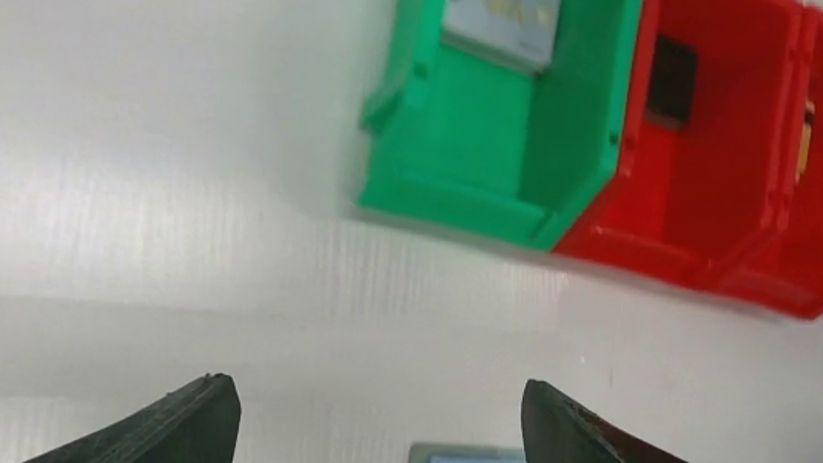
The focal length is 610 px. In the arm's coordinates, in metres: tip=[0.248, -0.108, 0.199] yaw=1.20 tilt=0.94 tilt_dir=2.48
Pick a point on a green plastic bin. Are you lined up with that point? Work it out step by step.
Green plastic bin: at (487, 148)
Going straight down, the gripper lands at: (261, 346)
Offset right in the picture ≈ 0.134 m
Offset up in the picture ≈ 0.119 m
Picture right, in the arm's axes = (cos(yaw), sin(yaw)) = (cos(1.20), sin(1.20)) = (0.362, 0.932)
Picture up, in the arm's axes = (-sin(yaw), cos(yaw)) = (-0.932, 0.362)
Move = offset right × picture right + offset up × picture up = 0.134 × (0.362, 0.932) + 0.119 × (-0.932, 0.362) = (-0.062, 0.168) m
Goal = tip + move = (0.248, -0.108) + (-0.062, 0.168) = (0.186, 0.060) m
Length of the move = √((-0.062)² + 0.168²) = 0.179 m
Lined up (within 0.02 m)? 0.179 ≥ 0.02, so no
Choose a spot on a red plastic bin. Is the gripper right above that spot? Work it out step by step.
Red plastic bin: at (689, 202)
Going straight down, the gripper lands at: (261, 346)
Offset right in the picture ≈ 0.279 m
Offset up in the picture ≈ 0.094 m
Picture right, in the arm's axes = (cos(yaw), sin(yaw)) = (cos(1.20), sin(1.20)) = (0.362, 0.932)
Picture up, in the arm's axes = (-sin(yaw), cos(yaw)) = (-0.932, 0.362)
Move = offset right × picture right + offset up × picture up = 0.279 × (0.362, 0.932) + 0.094 × (-0.932, 0.362) = (0.013, 0.294) m
Goal = tip + move = (0.248, -0.108) + (0.013, 0.294) = (0.261, 0.186) m
Length of the move = √(0.013² + 0.294²) = 0.294 m
Lined up (within 0.02 m)? 0.294 ≥ 0.02, so no
